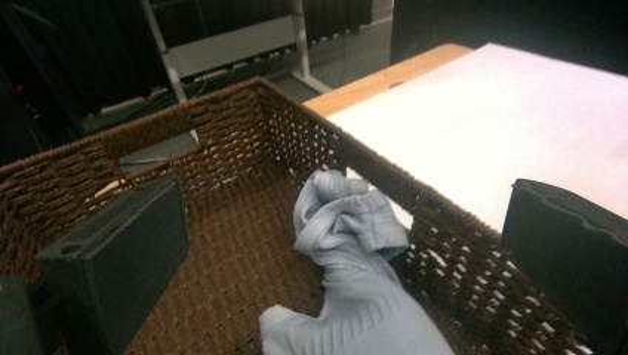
Next, the distance between the basket wall located at 222,139 and the spot at 359,262. Measure in m.
Around 0.211 meters
For the spot at 294,277 and the cloth located at 356,289, how much farther from the camera is the first (m)?
Around 0.081 meters
Along the viewing direction, how far away is the basket wall located at 222,139 (m)?
Around 0.366 meters
what depth is the spot at 218,231 at
Measure in m.
Around 0.345 meters
